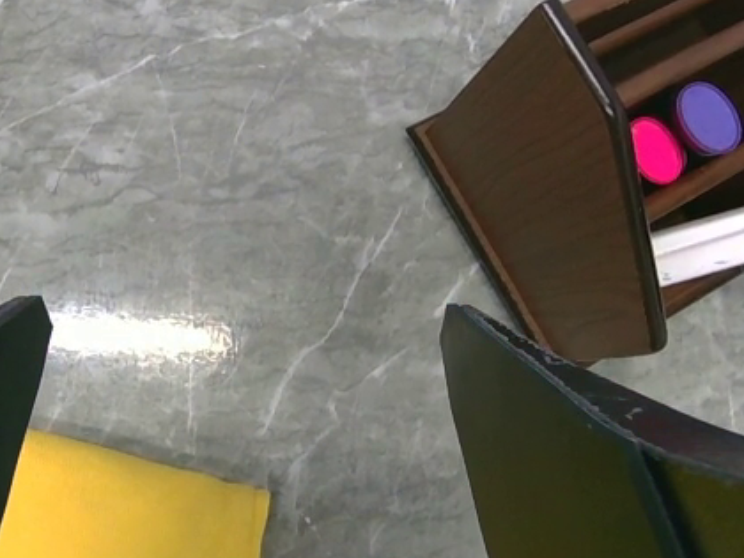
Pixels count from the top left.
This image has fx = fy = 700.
Let me know the length of the purple cap at (711,117). Give it in centimetres. Just the number. 2.6
Please tell me the depth of the purple cap at (711,117) as seen from the camera. Give it in centimetres. Just the number. 23.3
What distance is there between the pink cap at (658,153) and the organiser at (551,199)? Give it in centimetres. Just the number. 4.1
